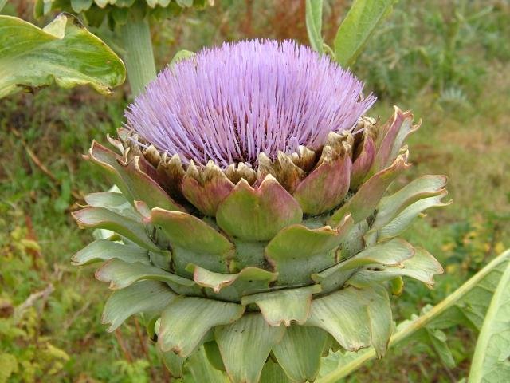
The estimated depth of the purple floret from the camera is 34.1 centimeters.
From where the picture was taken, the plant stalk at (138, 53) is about 44.7 centimeters away.
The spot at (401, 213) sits 35.7 centimeters from the camera.
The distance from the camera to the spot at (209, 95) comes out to 34.3 centimeters.
